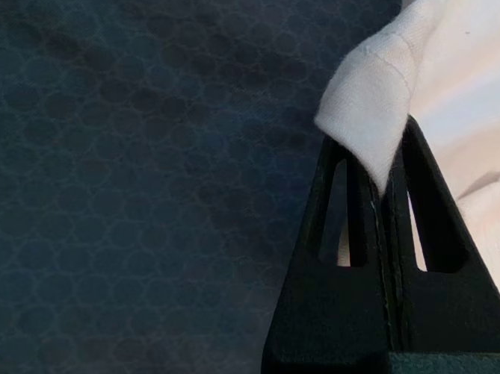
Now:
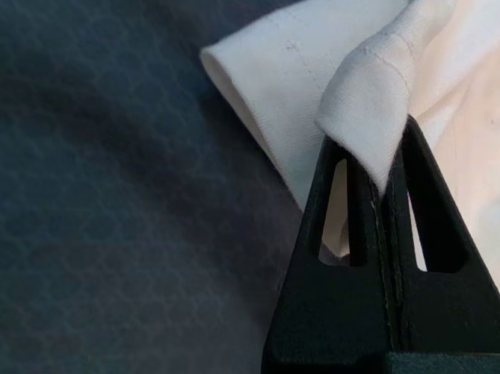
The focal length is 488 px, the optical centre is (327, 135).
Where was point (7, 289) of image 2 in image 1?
out of view
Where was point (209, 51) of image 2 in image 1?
hidden
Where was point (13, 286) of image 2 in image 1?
out of view
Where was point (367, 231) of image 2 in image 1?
on the gripper
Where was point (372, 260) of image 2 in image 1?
on the gripper
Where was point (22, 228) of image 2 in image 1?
out of view
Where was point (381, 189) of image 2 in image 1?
on the gripper
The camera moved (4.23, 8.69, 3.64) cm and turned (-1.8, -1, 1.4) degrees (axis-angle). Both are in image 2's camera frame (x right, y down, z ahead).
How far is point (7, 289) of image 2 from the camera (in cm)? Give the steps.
In image 1: out of view, so can't triangulate
Depth ~ 10.6 cm
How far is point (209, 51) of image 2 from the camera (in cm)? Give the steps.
In image 1: hidden, so can't triangulate
Depth ~ 12.4 cm
